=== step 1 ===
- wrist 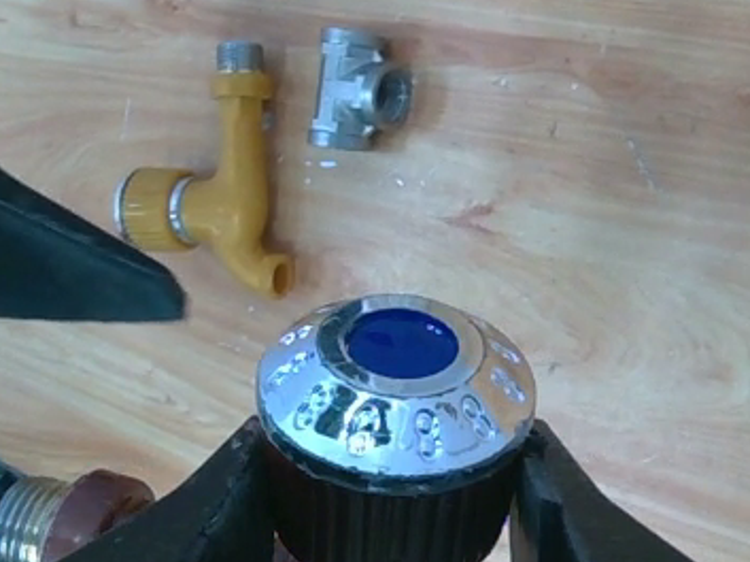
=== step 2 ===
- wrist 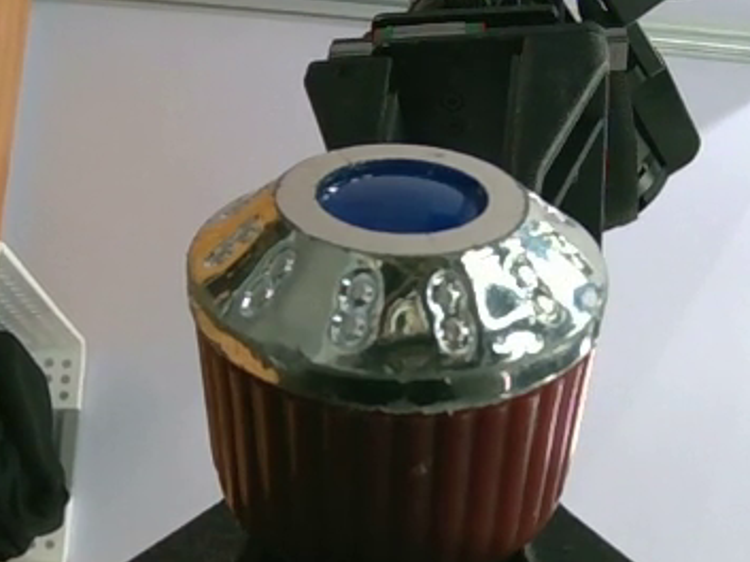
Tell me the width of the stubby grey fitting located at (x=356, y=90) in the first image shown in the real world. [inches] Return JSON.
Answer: {"answer_in": 1.4}
